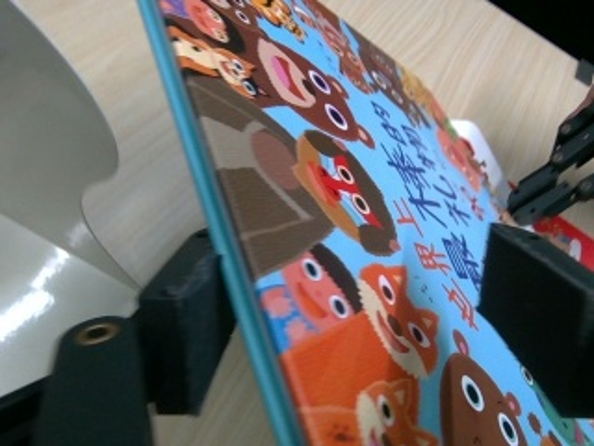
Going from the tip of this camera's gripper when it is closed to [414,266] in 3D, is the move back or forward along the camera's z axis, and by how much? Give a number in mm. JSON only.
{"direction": "forward", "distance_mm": 22}

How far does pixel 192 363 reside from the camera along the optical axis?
7.0cm

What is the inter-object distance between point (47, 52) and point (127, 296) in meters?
0.154

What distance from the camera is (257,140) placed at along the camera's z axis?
3.80 inches

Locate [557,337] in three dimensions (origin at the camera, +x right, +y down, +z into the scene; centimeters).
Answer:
(5.0, 2.2, 7.3)

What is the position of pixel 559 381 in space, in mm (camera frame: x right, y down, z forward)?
(50, 30, 72)

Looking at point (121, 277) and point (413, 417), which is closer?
point (413, 417)

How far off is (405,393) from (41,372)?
0.614 ft

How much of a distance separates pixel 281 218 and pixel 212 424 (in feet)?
0.527

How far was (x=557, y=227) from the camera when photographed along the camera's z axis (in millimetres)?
312

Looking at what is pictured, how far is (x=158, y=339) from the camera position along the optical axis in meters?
0.068

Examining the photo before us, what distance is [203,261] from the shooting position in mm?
77

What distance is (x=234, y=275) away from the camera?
0.245ft

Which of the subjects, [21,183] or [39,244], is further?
[39,244]

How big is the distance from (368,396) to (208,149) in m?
0.058

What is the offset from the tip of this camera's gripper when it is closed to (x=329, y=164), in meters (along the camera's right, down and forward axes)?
(-0.008, -0.026, 0.015)

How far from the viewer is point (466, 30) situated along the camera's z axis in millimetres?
440

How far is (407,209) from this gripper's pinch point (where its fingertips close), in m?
0.062

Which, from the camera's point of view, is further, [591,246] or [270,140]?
[591,246]

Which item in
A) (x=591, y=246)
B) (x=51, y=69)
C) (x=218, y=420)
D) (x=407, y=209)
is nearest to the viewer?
(x=51, y=69)

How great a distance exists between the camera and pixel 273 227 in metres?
0.084

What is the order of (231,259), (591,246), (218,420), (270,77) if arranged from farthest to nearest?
1. (591,246)
2. (218,420)
3. (270,77)
4. (231,259)

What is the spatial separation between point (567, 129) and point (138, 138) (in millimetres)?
291

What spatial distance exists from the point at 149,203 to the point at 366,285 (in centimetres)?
19.2

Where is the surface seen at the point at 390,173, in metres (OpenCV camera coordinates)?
(0.041, -0.021, 0.173)

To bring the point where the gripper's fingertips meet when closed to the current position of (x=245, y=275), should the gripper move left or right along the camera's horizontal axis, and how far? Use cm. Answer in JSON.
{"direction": "left", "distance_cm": 2.7}

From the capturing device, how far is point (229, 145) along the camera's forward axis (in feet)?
0.289
